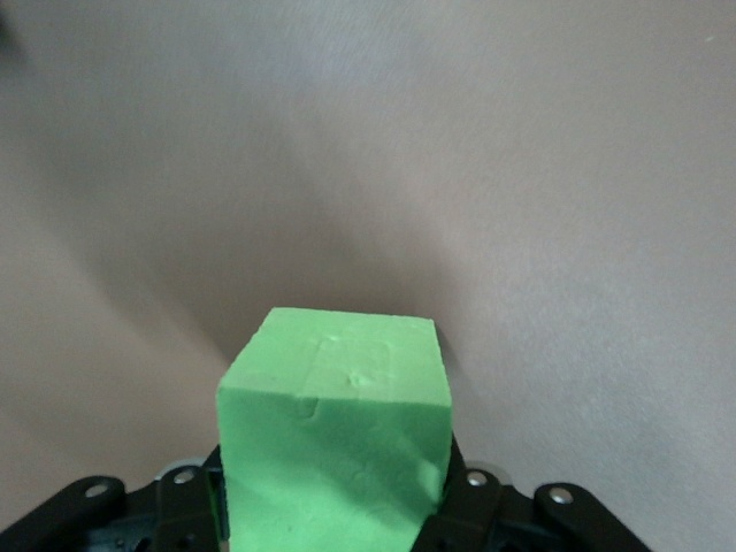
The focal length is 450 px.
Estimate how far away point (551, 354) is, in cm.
17.5
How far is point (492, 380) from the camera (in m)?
0.179
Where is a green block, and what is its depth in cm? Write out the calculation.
Location: (336, 413)
Endpoints: (220, 430), (451, 430)
Size in pixels = 451 - 220 = 231 px
True size ≈ 5.8 cm
Distance = focal length × true size / size in pixels = 450 × 5.8 / 231 = 11.3 cm
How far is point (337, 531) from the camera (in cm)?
11.9
